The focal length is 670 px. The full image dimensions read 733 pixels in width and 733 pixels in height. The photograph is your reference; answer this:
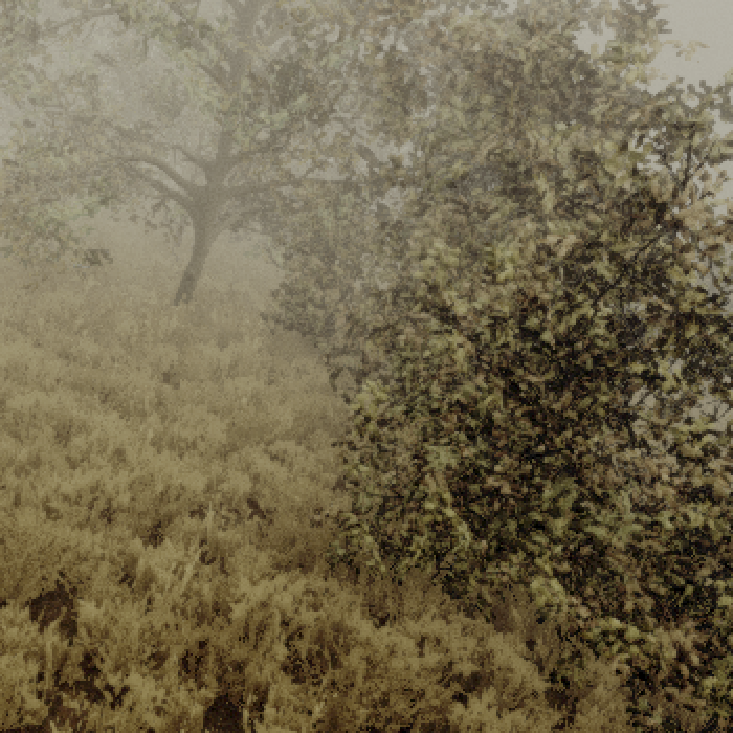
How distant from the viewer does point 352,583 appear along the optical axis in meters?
6.11

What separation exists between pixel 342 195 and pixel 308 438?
13.4ft

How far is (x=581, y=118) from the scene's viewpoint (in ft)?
21.8

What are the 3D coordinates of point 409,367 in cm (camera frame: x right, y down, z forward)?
(30, -2, 536)

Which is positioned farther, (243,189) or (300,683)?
(243,189)

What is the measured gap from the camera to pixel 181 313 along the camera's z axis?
10106 mm

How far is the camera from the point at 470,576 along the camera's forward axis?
5116mm

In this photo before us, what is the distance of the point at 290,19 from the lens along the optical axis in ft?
34.0

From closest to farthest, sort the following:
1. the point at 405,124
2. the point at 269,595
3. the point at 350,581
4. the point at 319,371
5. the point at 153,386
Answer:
the point at 269,595 → the point at 350,581 → the point at 405,124 → the point at 153,386 → the point at 319,371

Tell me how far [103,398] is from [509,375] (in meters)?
5.48

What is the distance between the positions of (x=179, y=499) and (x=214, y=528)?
74 centimetres

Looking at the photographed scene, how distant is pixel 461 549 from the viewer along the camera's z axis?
427 centimetres

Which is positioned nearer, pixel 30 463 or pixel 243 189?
pixel 30 463

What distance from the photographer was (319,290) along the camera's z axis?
35.3 ft

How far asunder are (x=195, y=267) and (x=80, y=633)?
755cm

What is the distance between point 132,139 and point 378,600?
32.5 feet

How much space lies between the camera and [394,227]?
8338mm

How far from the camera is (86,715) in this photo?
13.9 feet

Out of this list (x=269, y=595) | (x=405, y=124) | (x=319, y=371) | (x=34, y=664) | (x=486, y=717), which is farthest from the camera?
(x=319, y=371)

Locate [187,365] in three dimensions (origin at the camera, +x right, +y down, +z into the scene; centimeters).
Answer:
(-258, -4, 933)

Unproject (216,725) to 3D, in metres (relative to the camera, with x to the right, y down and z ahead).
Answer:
(-1.00, 2.31, 4.52)

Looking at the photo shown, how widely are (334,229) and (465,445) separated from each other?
259 inches

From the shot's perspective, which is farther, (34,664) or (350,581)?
(350,581)
